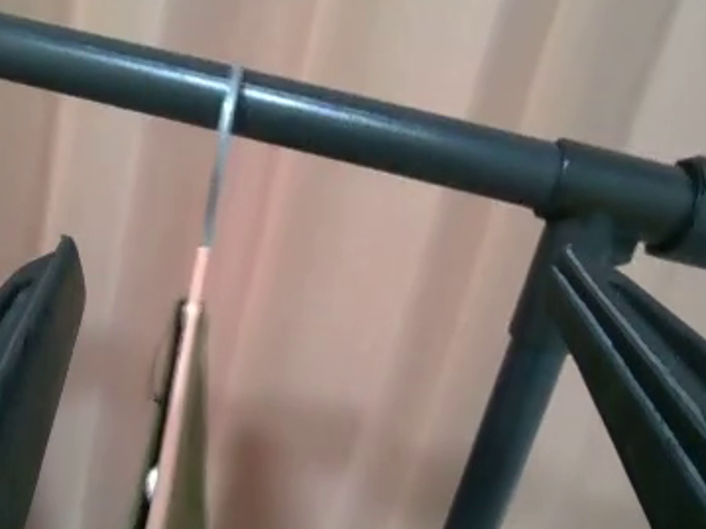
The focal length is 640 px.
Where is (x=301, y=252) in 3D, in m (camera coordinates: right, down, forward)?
(-0.044, -0.010, 0.542)

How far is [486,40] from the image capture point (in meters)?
0.50

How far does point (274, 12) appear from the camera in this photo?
0.47 m

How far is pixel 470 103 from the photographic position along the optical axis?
509 mm

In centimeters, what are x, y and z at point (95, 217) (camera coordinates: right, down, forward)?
(-21.6, -4.0, 51.3)

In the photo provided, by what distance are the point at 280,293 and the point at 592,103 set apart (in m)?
0.29

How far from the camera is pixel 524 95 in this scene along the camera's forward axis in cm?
51.4

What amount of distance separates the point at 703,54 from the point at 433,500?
456 mm

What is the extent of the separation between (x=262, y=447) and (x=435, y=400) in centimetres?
17.2

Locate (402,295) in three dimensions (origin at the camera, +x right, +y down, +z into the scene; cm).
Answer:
(4.1, 2.8, 56.5)

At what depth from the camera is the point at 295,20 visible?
0.47 m

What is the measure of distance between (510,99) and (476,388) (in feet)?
0.85

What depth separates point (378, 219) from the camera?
0.54 metres

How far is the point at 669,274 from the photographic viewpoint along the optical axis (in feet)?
1.98

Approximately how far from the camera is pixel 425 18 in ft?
1.59

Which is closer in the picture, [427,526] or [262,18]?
[262,18]

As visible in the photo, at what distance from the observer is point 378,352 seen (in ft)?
1.91

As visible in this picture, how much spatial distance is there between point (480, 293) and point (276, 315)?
0.18 m

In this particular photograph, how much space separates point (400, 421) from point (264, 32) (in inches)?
14.47
